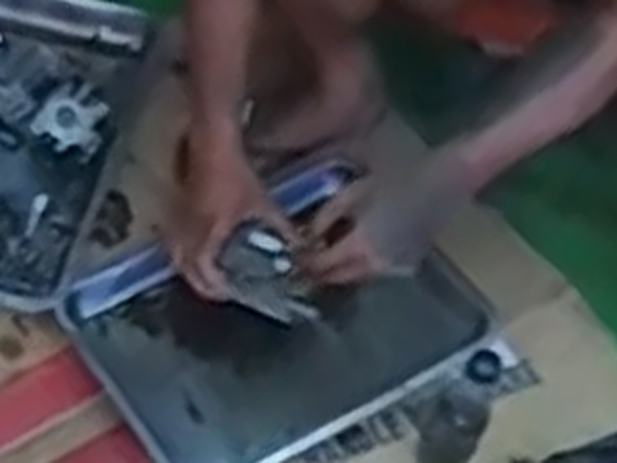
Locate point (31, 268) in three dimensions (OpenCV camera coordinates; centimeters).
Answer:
(-30.1, 4.0, 158.0)

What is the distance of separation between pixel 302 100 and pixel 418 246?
38.4 cm

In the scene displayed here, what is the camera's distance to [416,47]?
171.2cm

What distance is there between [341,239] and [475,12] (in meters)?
0.346

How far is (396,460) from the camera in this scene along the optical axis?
1.506m

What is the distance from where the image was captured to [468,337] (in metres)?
1.542

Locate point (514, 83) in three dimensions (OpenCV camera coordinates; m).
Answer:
(0.184, -0.134, 1.351)

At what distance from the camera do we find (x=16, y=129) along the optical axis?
1.657m

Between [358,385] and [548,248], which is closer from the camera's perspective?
[358,385]

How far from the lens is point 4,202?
162.2cm

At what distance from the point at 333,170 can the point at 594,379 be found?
1.157ft

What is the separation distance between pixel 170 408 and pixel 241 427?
7.4 centimetres

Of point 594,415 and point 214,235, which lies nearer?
point 214,235

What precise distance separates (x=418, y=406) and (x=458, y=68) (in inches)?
17.13

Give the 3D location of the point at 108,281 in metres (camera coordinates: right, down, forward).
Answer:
(-0.214, 0.054, 1.563)

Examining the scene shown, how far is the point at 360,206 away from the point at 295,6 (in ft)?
0.889

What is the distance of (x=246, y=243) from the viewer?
1486mm

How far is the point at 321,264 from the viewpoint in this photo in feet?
4.349

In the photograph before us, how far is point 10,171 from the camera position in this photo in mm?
1635

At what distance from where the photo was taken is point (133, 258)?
5.261 ft
